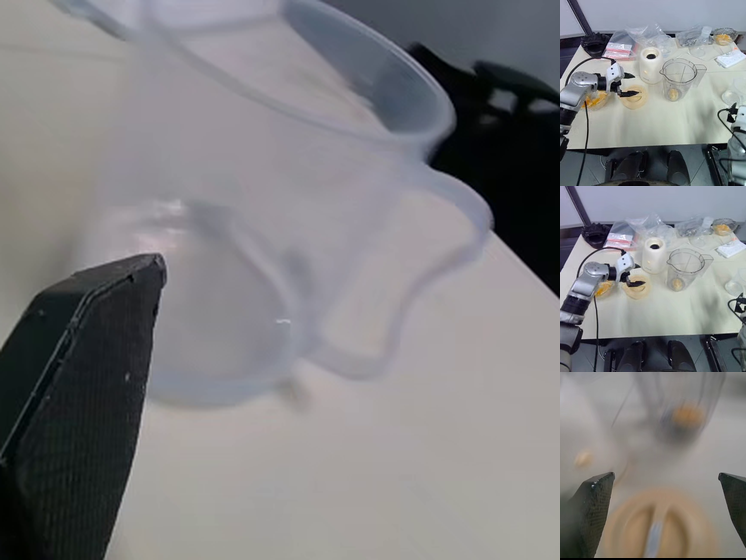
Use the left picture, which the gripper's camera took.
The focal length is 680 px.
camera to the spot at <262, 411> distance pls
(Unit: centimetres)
The spot at <262, 411> sits about 23.4 centimetres away.
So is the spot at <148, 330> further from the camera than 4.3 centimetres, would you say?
Yes
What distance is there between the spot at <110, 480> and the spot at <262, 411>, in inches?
Best guess: 6.2 inches.
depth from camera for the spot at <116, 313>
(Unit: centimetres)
Looks like 8.3 centimetres.
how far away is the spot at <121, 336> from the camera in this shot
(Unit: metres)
Maybe 0.084 metres.
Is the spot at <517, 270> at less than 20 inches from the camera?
Yes
